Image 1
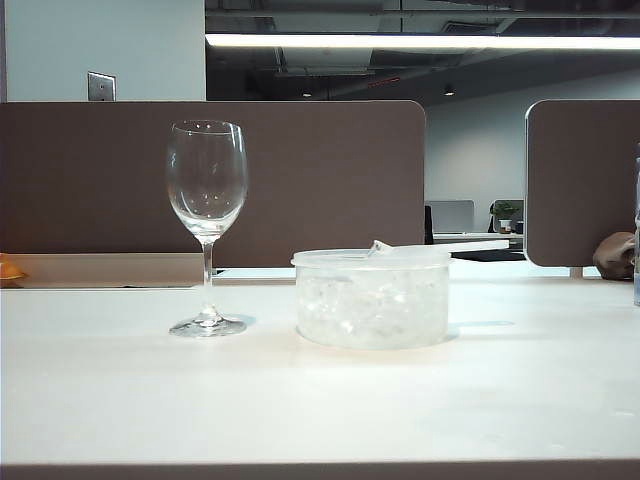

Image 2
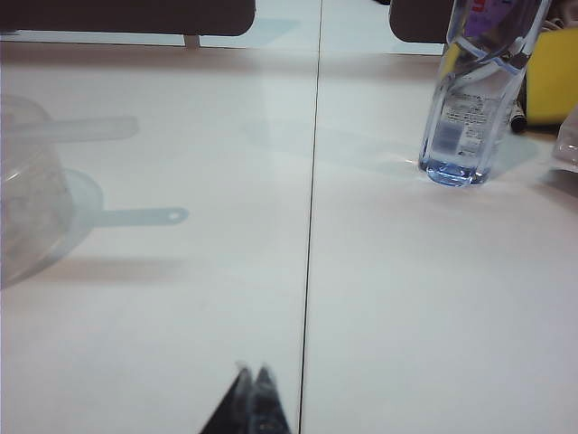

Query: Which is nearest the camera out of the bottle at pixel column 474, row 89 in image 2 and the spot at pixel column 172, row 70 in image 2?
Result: I'd say the bottle at pixel column 474, row 89 in image 2.
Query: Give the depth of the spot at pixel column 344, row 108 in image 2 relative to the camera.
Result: 0.493 m.
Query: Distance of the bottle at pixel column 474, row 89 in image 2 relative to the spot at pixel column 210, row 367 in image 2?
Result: Estimated: 0.275 m.
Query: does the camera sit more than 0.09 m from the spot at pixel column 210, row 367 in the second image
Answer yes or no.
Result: Yes
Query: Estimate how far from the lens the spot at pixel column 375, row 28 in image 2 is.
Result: Looks like 0.768 m.
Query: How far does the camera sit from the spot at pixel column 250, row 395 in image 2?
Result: I'd say 0.084 m.
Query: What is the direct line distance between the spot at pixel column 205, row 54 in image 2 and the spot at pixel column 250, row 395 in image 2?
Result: It comes to 0.630 m.
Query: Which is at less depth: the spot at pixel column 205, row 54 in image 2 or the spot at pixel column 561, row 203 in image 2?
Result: The spot at pixel column 561, row 203 in image 2 is closest.
